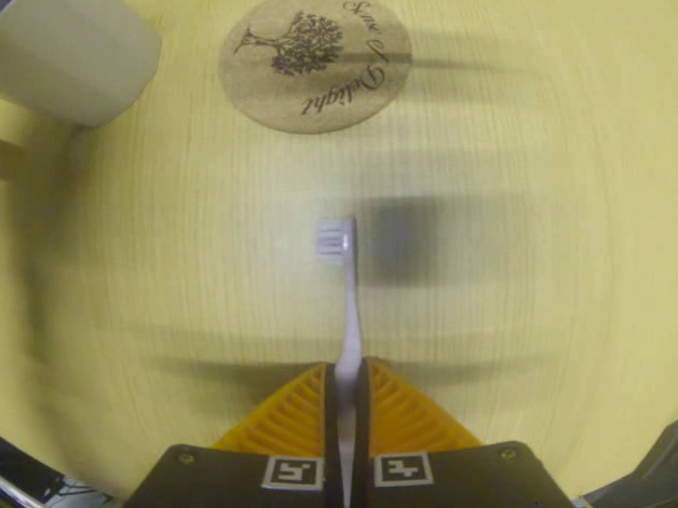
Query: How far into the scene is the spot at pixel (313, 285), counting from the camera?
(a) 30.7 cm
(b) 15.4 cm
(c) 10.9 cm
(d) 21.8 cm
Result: (b)
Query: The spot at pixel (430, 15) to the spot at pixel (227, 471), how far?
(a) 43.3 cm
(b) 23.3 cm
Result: (b)
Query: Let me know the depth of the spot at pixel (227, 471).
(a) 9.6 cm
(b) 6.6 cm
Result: (b)
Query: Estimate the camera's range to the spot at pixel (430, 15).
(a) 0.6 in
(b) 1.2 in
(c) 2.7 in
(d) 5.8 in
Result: (d)
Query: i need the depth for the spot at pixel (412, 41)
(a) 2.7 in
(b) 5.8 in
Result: (b)
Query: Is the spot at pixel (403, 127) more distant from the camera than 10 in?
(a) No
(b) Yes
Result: (a)
